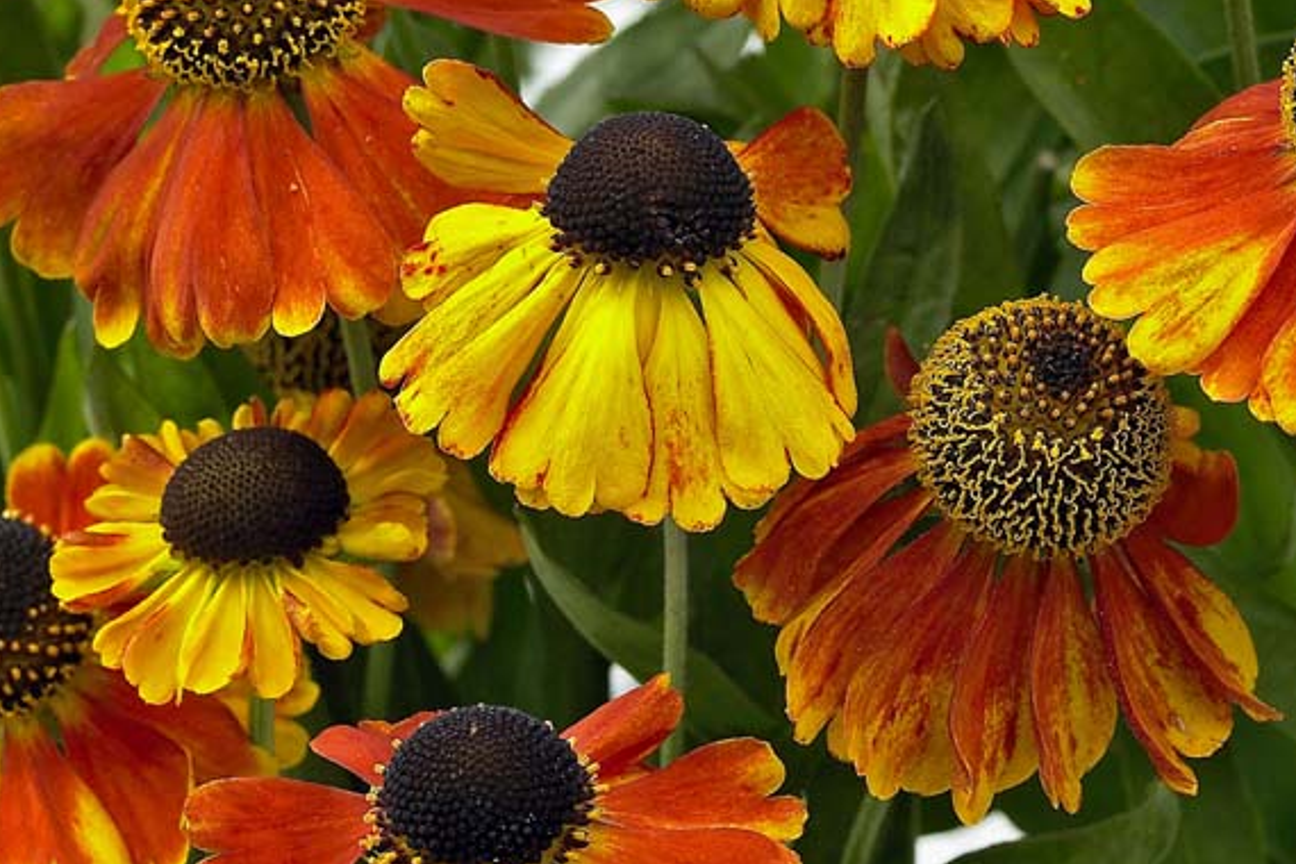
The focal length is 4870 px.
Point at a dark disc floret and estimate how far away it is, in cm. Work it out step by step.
Location: (480, 801)
Opposite edges: (369, 821), (594, 778)
Span in the image = √((594 - 369)² + (821 - 778)²) = 229 px
True span ≈ 1.9 cm
Distance from the camera = focal length · true span / span in the image = 4870 · 1.9 / 229 = 40.4 cm
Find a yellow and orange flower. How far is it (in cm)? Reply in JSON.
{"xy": [251, 114], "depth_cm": 45.0}
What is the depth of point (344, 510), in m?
0.441
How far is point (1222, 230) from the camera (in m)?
0.414
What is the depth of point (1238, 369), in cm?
40.6
